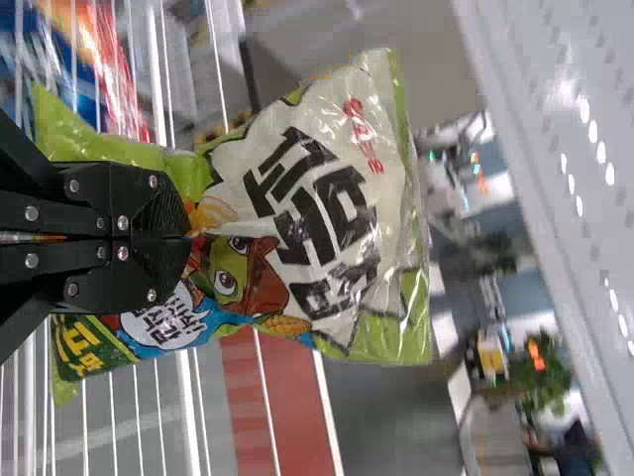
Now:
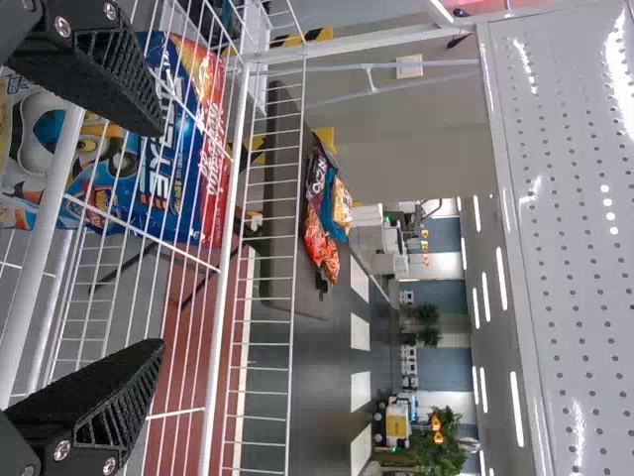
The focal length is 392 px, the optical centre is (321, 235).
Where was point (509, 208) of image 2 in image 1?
[484, 64]
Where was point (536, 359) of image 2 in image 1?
[562, 265]
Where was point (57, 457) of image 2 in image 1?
on the gripper
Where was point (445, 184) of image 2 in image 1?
[472, 96]
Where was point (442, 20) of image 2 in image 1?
out of view
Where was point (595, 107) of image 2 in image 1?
out of view
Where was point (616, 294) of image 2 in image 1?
out of view
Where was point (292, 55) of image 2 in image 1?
out of view
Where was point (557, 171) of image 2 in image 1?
out of view
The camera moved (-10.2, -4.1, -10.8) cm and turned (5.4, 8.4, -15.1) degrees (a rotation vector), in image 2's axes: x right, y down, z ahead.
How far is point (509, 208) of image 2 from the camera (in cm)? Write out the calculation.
Match in image 1: (484, 64)
Lens distortion: small
Corrected for the turn = (484, 64) rotated by (-5.4, -8.4, 15.1) degrees = (447, 150)
Disparity in x = 447 − 509 = -62 px
Pixels from centre = 447 − 321 = 126 px
Depth = (focal length × move right − pixels from centre × move ahead) / disparity = (392 × (-10.2) − 126 × (-10.8)) / (-62) = (-3998.4 − (-1360.8)) / (-62) = -2637.6 / (-62) = 42.5 cm
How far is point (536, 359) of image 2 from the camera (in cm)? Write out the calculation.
Match in image 1: (562, 265)
Lens distortion: small
Corrected for the turn = (562, 265) rotated by (-5.4, -8.4, 15.1) degrees = (473, 350)
Disparity in x = 473 − 536 = -63 px
Pixels from centre = 473 − 321 = 152 px
Depth = (focal length × move right − pixels from centre × move ahead) / disparity = (392 × (-10.2) − 152 × (-10.8)) / (-63) = (-3998.4 − (-1641.6)) / (-63) = -2356.8 / (-63) = 37.4 cm
